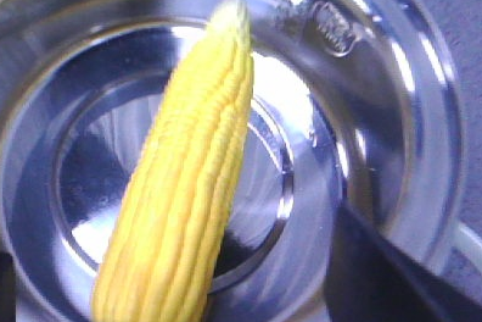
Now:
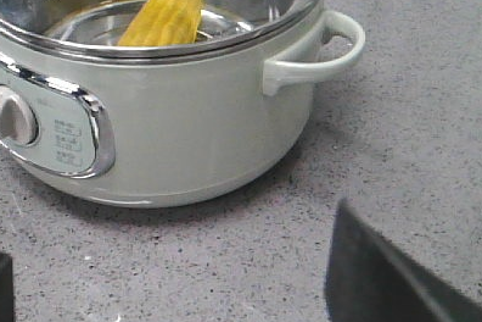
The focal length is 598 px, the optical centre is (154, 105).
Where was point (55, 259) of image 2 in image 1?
out of view
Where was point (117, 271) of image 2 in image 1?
out of view
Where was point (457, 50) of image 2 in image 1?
out of view
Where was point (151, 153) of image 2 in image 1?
out of view
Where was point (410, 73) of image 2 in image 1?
out of view
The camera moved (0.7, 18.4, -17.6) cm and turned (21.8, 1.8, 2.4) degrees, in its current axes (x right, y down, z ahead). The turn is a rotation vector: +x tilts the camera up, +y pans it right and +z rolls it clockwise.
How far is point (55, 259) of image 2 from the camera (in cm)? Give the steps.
In image 1: out of view, so can't triangulate
Estimated depth ~ 38.4 cm
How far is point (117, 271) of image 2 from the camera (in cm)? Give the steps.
In image 1: out of view, so can't triangulate
Estimated depth ~ 37.7 cm
